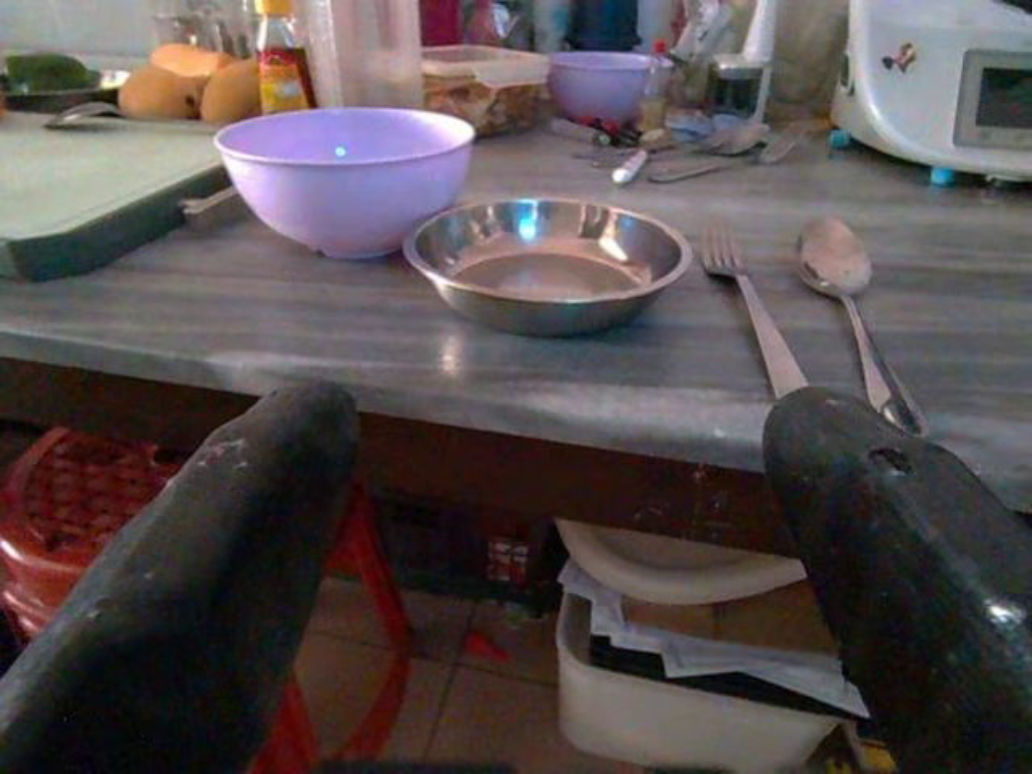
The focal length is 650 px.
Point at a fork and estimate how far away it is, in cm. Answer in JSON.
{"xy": [721, 262], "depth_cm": 37.6}
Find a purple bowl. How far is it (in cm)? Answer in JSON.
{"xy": [345, 178], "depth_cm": 31.9}
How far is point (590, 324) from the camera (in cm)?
29.1
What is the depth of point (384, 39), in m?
0.511
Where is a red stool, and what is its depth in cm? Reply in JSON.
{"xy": [76, 484], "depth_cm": 55.5}
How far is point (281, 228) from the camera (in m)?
0.354
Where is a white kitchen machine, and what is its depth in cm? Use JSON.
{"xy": [932, 92], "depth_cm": 53.8}
